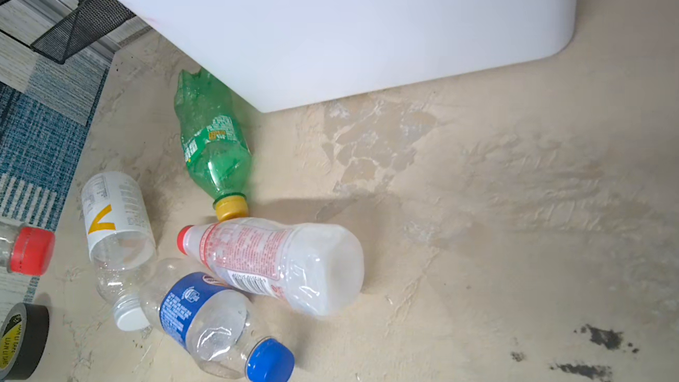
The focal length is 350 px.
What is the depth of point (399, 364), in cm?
22.4
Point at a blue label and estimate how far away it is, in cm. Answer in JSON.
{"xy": [197, 286], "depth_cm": 28.2}
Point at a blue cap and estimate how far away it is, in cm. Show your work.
Pixel: (270, 362)
Endpoints: (252, 353), (289, 377)
Size in pixels = √((289 − 252)² + (377 − 353)²) = 44 px
Physical size ≈ 3.0 cm
Distance = focal length × physical size / size in pixels = 350 × 3.0 / 44 = 23.9 cm
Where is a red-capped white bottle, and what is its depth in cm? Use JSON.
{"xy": [291, 263], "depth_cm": 21.7}
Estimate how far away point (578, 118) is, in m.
0.204
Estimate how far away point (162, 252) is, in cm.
41.3
